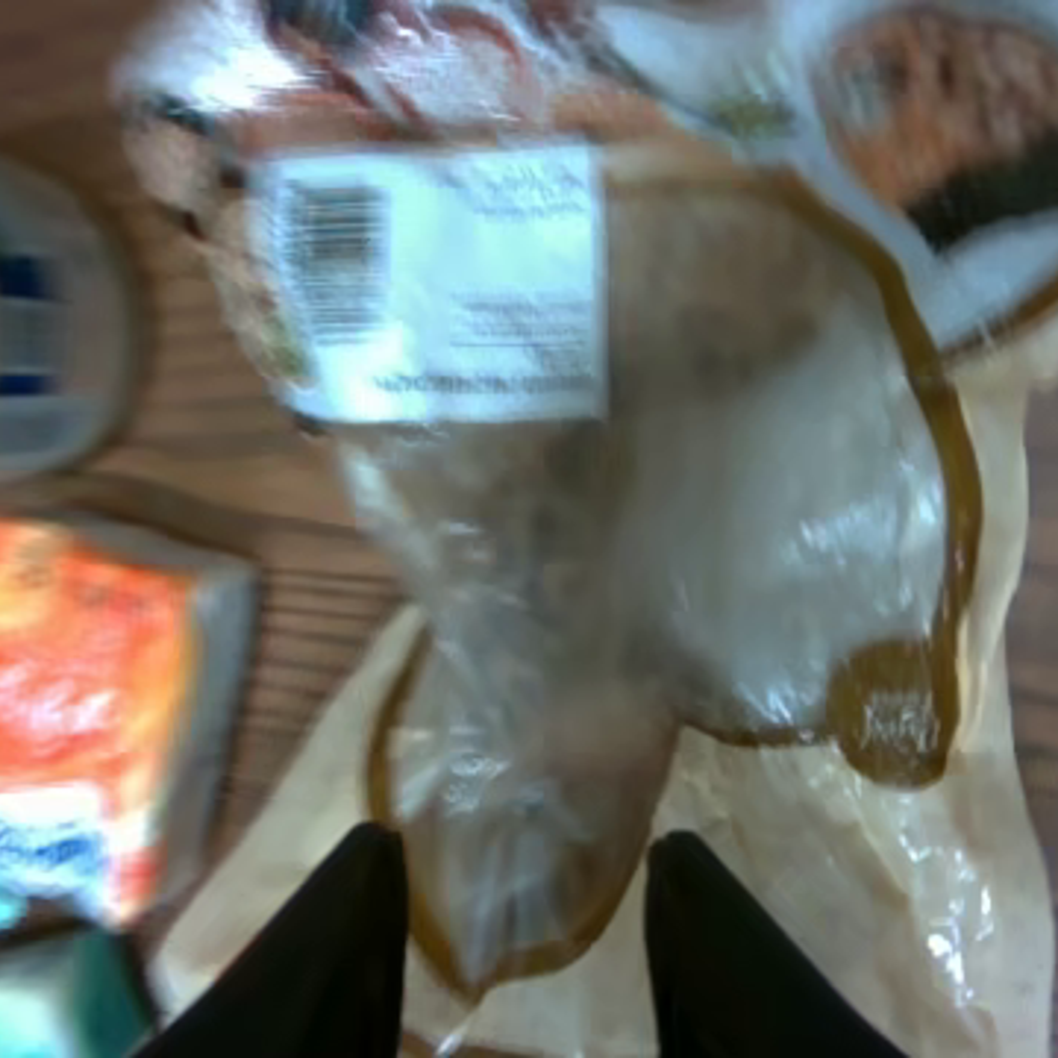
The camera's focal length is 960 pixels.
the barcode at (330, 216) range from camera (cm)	13.5
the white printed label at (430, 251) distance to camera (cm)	13.4
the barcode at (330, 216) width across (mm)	14
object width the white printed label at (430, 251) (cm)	4.6
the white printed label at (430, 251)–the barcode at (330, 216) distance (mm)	15
